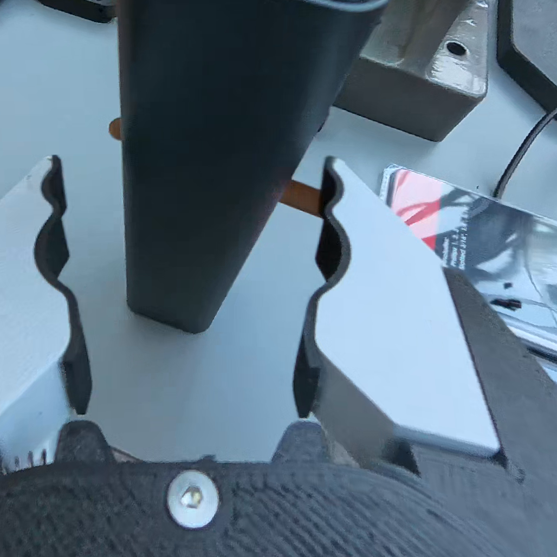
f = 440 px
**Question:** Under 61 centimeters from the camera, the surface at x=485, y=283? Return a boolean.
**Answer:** true

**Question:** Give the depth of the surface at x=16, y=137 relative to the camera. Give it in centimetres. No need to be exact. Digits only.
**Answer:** 24

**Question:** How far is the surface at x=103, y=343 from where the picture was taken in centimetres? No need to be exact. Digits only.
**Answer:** 22

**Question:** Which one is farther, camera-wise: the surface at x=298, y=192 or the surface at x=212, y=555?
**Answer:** surface at x=298, y=192

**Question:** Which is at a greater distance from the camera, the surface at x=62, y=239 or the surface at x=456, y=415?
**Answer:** surface at x=62, y=239

